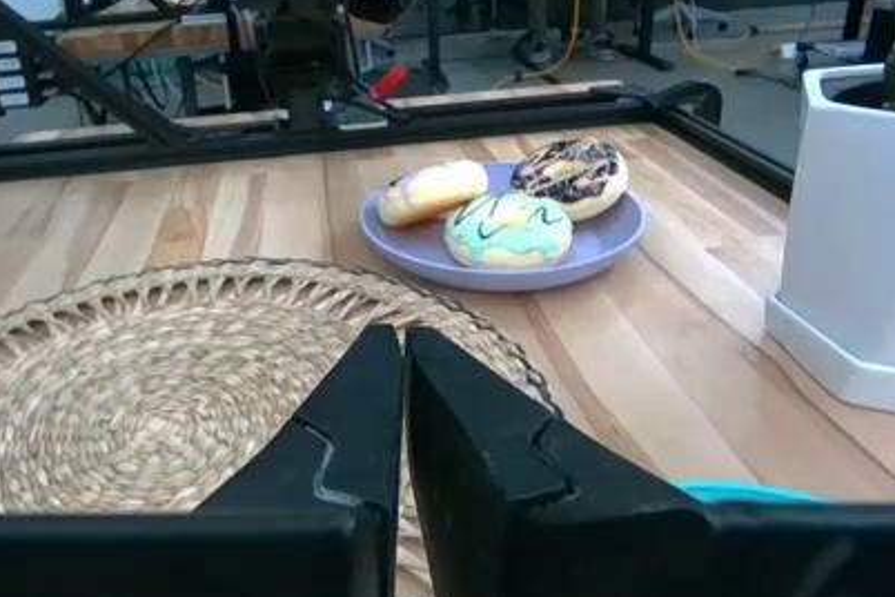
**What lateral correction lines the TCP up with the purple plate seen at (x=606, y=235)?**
Right by 16.7 cm

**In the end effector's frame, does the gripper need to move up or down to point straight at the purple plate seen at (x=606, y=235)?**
Down

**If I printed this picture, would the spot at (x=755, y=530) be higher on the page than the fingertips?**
No

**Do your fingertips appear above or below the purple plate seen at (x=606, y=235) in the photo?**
Below

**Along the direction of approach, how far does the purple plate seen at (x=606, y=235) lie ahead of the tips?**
37.2 cm

